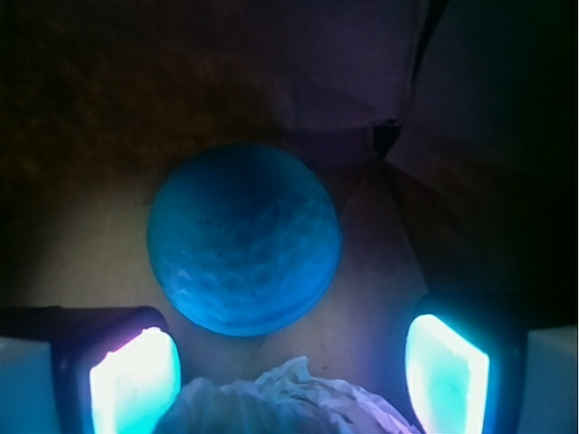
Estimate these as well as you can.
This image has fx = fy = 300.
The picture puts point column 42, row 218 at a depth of 0.084 m.
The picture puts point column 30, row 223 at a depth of 0.083 m.
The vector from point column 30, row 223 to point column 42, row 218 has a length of 0.004 m.
